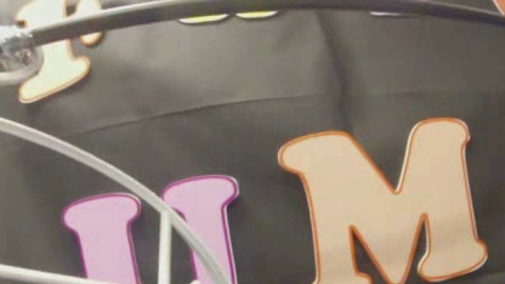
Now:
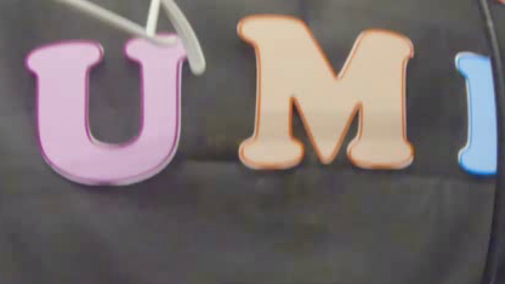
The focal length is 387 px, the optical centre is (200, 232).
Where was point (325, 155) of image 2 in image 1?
[396, 281]
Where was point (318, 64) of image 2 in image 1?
[372, 180]
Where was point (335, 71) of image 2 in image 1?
[392, 183]
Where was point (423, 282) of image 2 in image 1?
out of view
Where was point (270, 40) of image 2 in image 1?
[315, 165]
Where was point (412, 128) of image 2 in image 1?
[481, 223]
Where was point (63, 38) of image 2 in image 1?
[96, 189]
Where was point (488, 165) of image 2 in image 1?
out of view
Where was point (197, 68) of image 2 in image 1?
[244, 207]
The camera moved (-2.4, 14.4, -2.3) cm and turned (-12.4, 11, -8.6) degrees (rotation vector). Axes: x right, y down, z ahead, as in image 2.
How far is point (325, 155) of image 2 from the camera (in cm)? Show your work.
Match in image 1: (396, 281)
Lens distortion: too large to triangulate
Estimated depth ≈ 64.5 cm
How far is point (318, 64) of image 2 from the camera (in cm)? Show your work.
Match in image 1: (372, 180)
Lens distortion: too large to triangulate
Estimated depth ≈ 59.6 cm
